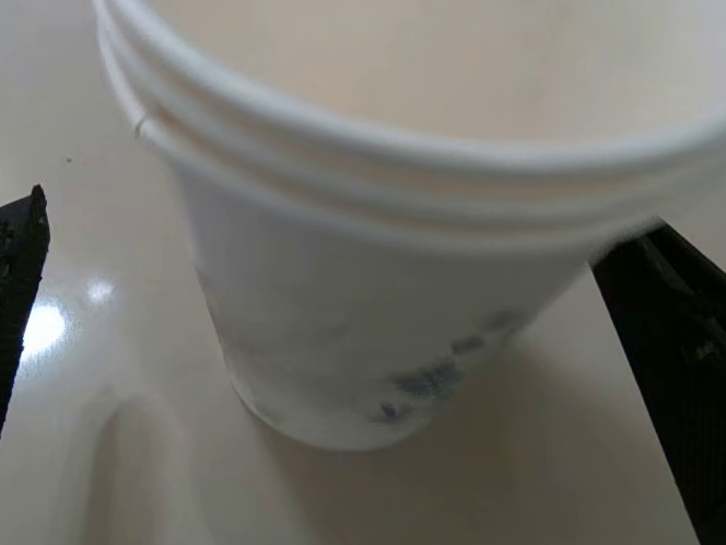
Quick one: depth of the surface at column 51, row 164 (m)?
0.187 m, roughly.
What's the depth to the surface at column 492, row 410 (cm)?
The camera is 16.4 cm from the surface at column 492, row 410.
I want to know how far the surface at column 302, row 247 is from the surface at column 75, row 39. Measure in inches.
They're about 6.7 in apart.
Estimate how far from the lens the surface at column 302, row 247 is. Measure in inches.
3.3 in.
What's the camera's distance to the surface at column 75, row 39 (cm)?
About 21.4 cm.
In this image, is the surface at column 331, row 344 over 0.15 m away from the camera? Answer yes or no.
no
